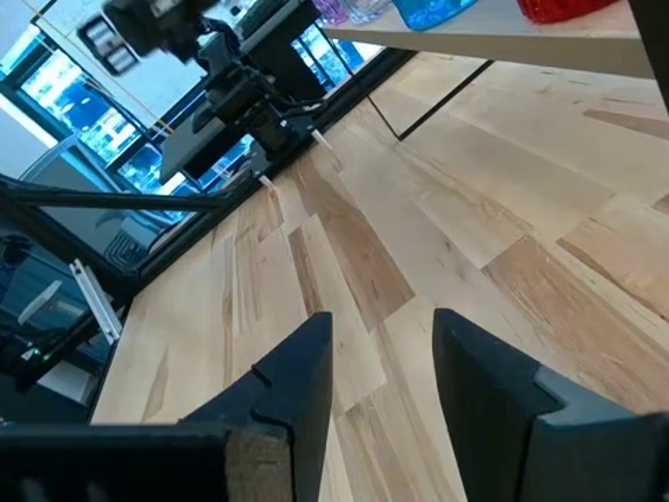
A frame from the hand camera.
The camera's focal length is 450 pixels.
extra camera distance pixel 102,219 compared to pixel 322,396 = 214.6 centimeters
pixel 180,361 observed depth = 49.0 centimeters
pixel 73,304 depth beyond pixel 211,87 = 107.9 centimeters
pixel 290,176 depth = 67.5 centimeters
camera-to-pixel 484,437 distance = 7.4 centimeters
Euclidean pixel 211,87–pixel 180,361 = 39.0 centimeters
